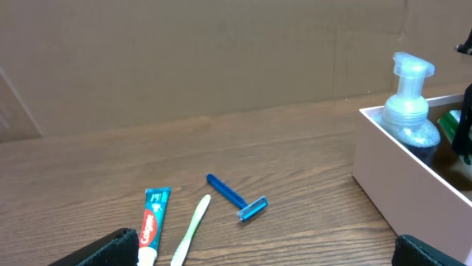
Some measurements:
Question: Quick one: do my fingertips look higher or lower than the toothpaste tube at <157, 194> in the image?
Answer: Lower

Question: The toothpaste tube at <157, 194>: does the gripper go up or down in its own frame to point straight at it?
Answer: Down

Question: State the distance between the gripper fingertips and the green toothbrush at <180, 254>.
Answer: Approx. 8.9 inches

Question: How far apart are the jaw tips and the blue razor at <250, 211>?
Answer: Approx. 9.2 inches

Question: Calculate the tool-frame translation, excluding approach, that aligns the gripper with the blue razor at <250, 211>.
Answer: 0.7 inches to the left; 5.4 inches down

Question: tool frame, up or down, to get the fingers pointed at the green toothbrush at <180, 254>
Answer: Down

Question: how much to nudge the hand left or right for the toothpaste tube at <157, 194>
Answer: 5.8 inches to the left

